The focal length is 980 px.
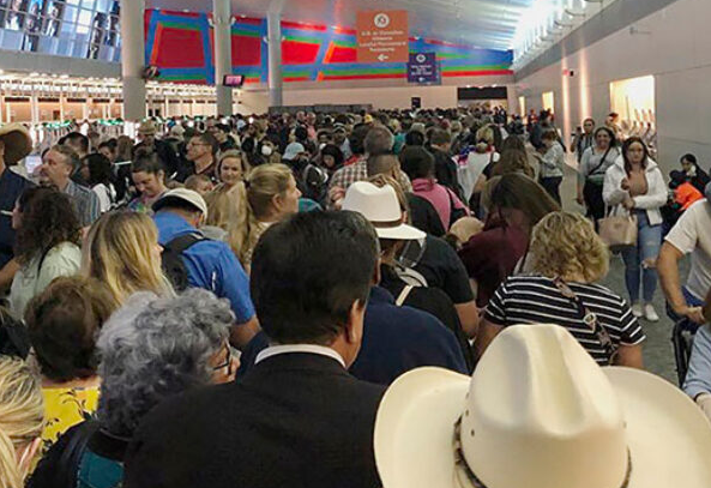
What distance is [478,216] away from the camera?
889cm

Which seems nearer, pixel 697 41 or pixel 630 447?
pixel 630 447

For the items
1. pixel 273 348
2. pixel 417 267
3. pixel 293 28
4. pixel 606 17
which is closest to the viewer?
pixel 273 348

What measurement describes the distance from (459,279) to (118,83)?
1890 inches

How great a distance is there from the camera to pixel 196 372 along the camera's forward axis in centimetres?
246

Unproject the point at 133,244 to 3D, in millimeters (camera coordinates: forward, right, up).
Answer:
(3802, -865, 0)

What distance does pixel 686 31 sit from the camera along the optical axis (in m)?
14.3

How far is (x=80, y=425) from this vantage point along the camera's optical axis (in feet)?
8.37

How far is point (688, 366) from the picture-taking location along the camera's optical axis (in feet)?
14.7

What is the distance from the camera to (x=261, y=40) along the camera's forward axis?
61.1 m

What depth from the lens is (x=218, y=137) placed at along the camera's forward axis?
1357 cm

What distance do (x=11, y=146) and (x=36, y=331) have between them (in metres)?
3.13

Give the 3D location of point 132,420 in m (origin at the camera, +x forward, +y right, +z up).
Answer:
(2.37, -0.54, -0.43)

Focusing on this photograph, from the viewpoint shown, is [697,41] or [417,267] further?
[697,41]

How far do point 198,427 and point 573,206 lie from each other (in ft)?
50.2

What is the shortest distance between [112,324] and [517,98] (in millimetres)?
60923

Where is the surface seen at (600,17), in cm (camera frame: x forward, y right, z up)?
(2345, 584, 541)

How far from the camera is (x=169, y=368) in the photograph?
95.5 inches

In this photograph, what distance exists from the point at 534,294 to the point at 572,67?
27.2m

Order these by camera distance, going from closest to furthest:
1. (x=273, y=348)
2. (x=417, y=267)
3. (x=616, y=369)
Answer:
(x=616, y=369) < (x=273, y=348) < (x=417, y=267)

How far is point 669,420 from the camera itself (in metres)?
1.43

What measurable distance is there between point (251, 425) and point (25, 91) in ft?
137

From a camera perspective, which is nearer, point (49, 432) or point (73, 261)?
point (49, 432)
